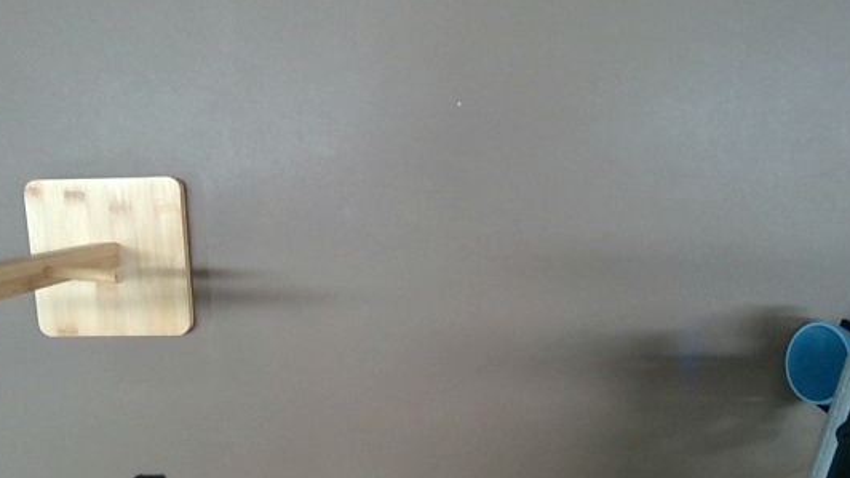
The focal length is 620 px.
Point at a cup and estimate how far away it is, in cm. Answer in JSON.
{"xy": [818, 362], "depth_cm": 58.4}
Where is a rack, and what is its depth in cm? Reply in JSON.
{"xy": [112, 258], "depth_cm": 60.6}
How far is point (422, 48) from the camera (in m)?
0.588
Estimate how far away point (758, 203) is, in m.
0.599
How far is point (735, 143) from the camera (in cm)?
59.1
